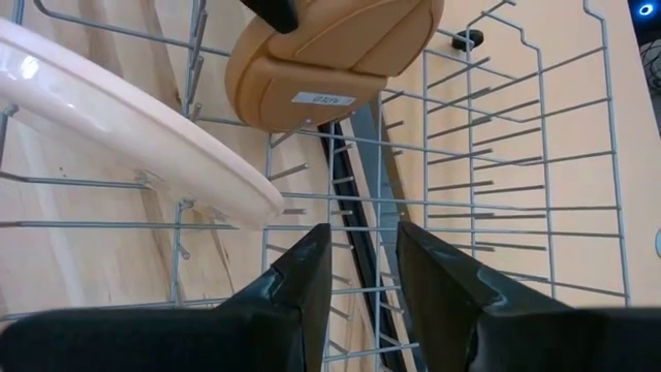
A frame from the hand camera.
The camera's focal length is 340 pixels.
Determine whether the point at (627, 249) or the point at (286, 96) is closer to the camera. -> point at (286, 96)
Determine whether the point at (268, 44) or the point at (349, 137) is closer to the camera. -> point at (268, 44)
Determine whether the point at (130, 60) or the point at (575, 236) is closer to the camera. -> point at (130, 60)
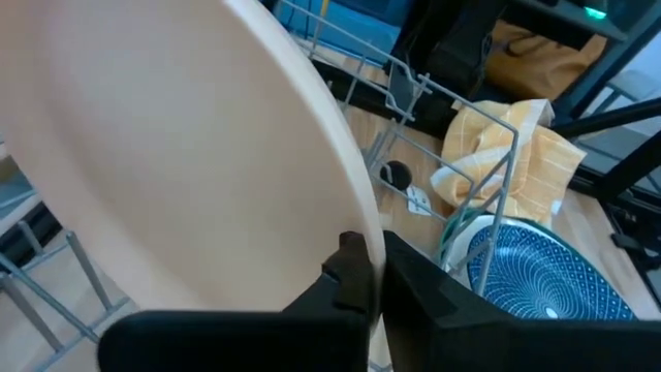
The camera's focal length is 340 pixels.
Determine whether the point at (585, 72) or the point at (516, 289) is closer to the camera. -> point at (516, 289)
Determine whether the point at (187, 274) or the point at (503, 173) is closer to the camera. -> point at (187, 274)
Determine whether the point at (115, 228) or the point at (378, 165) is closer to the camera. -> point at (115, 228)
